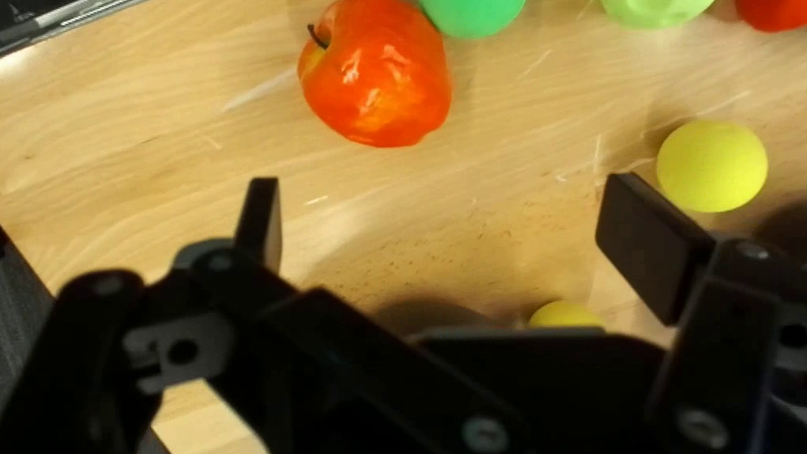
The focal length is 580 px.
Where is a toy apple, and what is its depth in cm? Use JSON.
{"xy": [372, 66], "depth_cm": 27.2}
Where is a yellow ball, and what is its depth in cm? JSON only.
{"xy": [713, 157], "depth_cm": 34.9}
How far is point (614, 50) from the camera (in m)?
0.364
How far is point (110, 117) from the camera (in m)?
0.350
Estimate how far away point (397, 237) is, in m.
0.405
